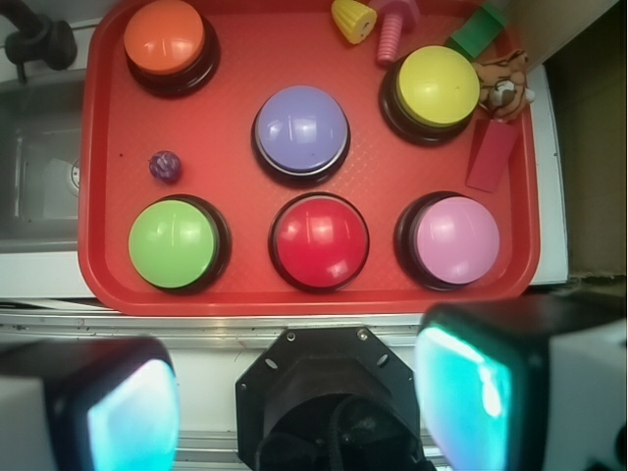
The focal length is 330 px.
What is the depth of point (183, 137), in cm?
29.0
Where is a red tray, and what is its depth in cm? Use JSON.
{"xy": [246, 59], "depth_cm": 29.5}
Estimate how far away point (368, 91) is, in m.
0.296
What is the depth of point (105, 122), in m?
0.287
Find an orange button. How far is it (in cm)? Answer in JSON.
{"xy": [164, 34], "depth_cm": 25.8}
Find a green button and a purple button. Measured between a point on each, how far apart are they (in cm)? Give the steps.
Green button: at (174, 244), depth ≈ 25.1 cm
Purple button: at (300, 131), depth ≈ 25.7 cm
Offset across the image ≈ 13.4 cm
Depth offset = 25.7 − 25.1 = 0.6 cm
Distance = √(offset across the image² + depth offset²) = √(13.4² + 0.6²) = 13.4 cm
